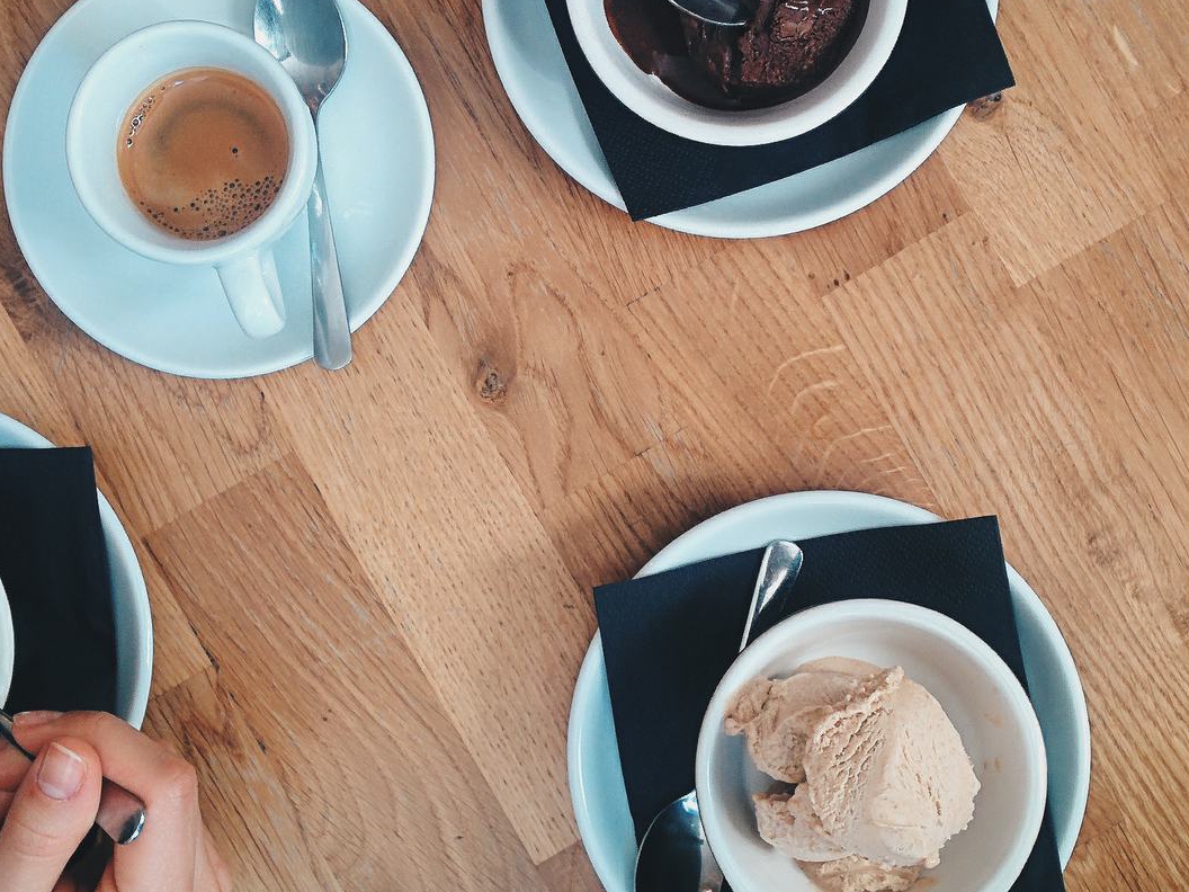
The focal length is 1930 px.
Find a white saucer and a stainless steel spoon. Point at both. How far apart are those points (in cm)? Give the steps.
White saucer: at (609, 781), depth ~ 53.9 cm
Stainless steel spoon: at (314, 76), depth ~ 53.5 cm
Gap across the image ~ 21.3 cm
Depth gap = 53.9 - 53.5 = 0.4 cm
Total distance = sqrt(gap across the image**2 + depth gap**2) = sqrt(21.3**2 + 0.4**2) = 21.3 cm
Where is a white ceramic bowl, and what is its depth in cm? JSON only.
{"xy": [965, 854], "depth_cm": 50.6}
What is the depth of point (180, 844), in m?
0.497
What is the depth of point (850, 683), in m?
0.509
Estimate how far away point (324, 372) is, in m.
0.548
